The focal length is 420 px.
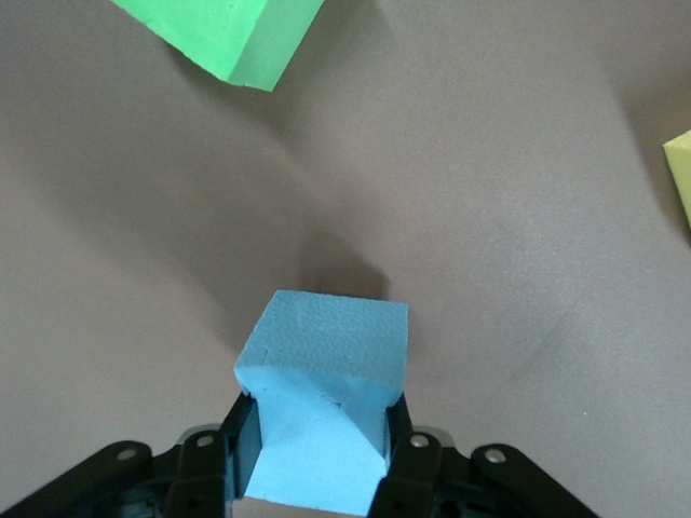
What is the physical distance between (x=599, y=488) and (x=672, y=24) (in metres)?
0.235

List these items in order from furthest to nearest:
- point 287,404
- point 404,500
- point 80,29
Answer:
point 80,29 → point 287,404 → point 404,500

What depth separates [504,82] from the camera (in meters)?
0.167

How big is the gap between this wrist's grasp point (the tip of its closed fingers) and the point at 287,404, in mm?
29

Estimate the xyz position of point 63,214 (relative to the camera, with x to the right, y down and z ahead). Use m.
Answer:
(-0.137, -0.024, 0.198)

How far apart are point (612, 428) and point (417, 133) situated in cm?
19.0

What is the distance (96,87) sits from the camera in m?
0.177

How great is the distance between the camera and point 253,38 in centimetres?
11.6

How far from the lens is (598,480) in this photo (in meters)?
0.237

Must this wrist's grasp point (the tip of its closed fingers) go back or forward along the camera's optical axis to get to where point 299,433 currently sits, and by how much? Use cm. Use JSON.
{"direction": "back", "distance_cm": 1.9}

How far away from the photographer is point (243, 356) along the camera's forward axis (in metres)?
0.142

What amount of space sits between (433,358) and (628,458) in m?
0.128

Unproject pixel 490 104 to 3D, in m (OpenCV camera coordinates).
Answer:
(0.058, -0.065, 0.171)

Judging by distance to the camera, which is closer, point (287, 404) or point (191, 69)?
point (287, 404)

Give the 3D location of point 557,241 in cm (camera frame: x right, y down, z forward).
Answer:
(9.5, -1.0, 18.9)

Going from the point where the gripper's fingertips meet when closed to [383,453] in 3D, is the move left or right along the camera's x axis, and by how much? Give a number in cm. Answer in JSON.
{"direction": "right", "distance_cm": 2.2}

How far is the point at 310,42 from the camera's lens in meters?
0.166

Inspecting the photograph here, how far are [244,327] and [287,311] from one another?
0.055 metres

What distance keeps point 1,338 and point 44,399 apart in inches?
1.67

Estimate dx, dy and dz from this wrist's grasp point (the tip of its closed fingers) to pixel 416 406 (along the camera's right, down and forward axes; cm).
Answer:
(4.7, 1.5, 6.1)

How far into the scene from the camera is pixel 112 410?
0.239m

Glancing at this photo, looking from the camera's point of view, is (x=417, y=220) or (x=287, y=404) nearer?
(x=287, y=404)

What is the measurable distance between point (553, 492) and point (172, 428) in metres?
0.214

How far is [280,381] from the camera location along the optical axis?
139 mm

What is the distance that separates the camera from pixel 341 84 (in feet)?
0.561

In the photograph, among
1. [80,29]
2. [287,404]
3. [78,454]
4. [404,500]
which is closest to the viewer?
[404,500]
